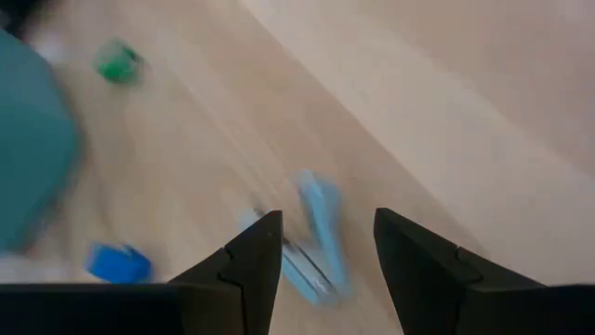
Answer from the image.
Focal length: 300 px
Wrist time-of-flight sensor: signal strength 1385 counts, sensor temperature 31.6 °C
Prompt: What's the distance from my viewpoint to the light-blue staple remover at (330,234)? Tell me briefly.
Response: Approximately 152 millimeters.

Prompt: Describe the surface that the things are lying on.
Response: The things are lying on a light brown surface that looks like wood.

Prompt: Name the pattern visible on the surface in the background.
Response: Faint diagonal streaks, like wood grain

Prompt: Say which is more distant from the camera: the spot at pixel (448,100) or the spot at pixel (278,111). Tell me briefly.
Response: Probably the spot at pixel (278,111).

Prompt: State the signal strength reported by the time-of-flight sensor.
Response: The signal strength is 1385 counts.

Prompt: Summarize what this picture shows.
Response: Two black gripper fingers reach toward a light-blue object on a wood-like surface, with blurry blue, green and teal items on the left.

